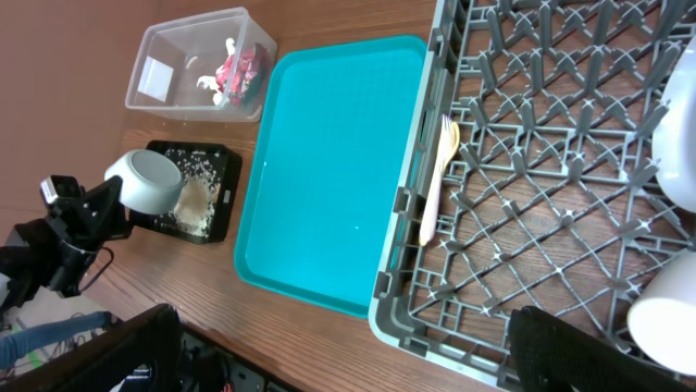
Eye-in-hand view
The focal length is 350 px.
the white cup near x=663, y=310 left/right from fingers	right: 23.0 centimeters
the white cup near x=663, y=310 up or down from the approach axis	down
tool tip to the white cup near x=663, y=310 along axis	12.5 centimeters
